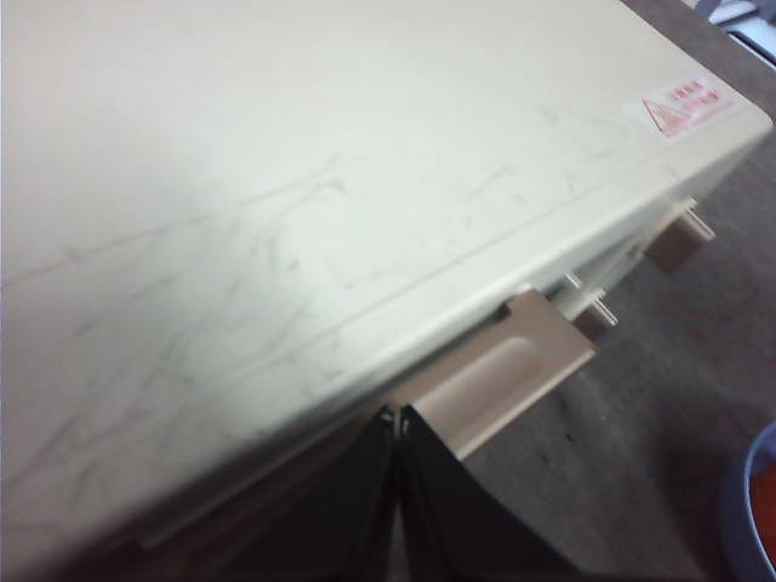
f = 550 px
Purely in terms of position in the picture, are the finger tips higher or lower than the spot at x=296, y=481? higher
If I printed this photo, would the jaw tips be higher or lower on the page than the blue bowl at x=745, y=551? higher
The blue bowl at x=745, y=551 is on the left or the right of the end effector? right
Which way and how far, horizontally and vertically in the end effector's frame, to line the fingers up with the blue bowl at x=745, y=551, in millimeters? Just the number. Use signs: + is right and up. (191, -167)
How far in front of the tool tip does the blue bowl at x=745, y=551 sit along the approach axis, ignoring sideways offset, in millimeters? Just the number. 118
